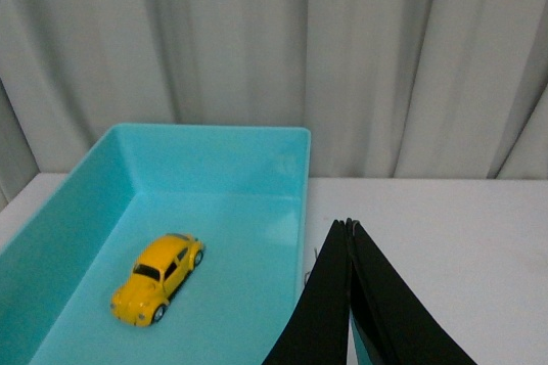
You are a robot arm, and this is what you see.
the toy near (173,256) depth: 40 cm
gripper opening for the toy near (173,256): 5 cm
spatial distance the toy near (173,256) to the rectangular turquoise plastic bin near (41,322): 12 cm
